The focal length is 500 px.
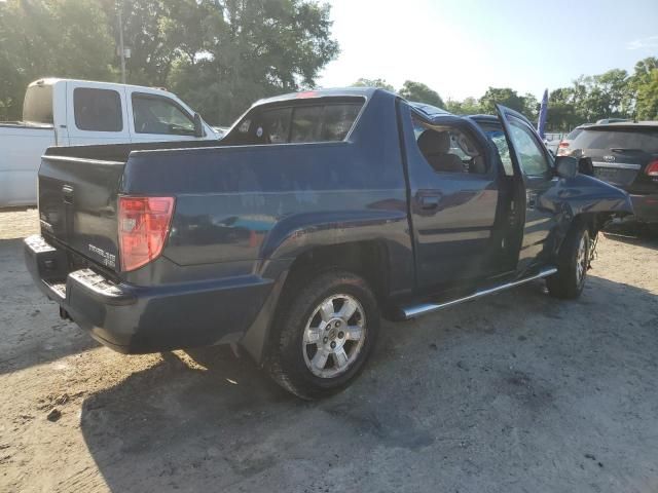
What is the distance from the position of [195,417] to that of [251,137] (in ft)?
8.14

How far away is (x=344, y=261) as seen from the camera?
3121mm

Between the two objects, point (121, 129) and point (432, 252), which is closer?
point (432, 252)

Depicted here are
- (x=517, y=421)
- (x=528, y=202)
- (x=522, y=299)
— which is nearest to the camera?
(x=517, y=421)

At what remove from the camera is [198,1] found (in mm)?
37531

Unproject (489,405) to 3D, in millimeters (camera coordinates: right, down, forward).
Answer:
(977, 965, 3059)

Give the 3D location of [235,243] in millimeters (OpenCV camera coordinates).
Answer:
(-452, -12, 2447)

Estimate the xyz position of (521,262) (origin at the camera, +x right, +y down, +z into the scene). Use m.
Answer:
(1.64, 0.14, 4.29)

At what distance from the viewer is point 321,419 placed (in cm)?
287

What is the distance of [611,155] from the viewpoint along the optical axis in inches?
308

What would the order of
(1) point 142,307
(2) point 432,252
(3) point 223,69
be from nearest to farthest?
(1) point 142,307, (2) point 432,252, (3) point 223,69

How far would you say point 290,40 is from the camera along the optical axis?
1531 inches

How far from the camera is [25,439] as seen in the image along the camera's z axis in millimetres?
2605

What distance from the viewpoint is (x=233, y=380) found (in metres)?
3.28

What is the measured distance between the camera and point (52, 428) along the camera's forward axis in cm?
270

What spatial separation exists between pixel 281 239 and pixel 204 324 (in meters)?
0.57

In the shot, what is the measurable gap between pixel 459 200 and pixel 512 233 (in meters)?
0.81

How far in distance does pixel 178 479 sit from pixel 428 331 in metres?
2.45

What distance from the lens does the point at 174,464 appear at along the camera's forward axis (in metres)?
2.44

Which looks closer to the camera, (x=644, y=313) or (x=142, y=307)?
(x=142, y=307)

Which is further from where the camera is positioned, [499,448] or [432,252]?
[432,252]

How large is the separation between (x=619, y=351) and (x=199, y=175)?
3.45 meters

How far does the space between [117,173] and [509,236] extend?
2956 mm
